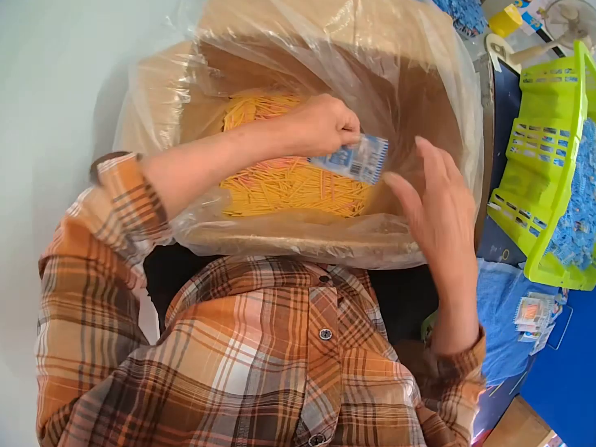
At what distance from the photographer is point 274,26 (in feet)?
0.781

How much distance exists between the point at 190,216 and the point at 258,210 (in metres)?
0.216

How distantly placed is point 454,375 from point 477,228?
230mm

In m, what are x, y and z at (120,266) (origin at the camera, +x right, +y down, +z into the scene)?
(-0.150, 0.037, 0.173)

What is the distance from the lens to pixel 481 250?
1.155 feet

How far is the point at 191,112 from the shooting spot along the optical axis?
27.1 centimetres

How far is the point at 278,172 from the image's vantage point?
1.627 feet

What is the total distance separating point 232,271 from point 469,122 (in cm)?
35.8

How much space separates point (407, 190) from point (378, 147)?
0.288 feet

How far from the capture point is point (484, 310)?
1.222 ft

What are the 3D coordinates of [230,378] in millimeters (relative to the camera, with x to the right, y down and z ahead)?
(-51, 120, 162)

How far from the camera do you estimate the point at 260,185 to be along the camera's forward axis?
494 mm

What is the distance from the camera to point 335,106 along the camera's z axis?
250 millimetres

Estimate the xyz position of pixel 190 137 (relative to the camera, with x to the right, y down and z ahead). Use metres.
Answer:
(-0.140, -0.112, 0.294)

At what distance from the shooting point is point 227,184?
49.5 centimetres

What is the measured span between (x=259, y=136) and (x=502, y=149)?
413mm

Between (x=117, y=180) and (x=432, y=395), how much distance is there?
43.5 cm

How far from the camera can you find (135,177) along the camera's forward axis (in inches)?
6.78
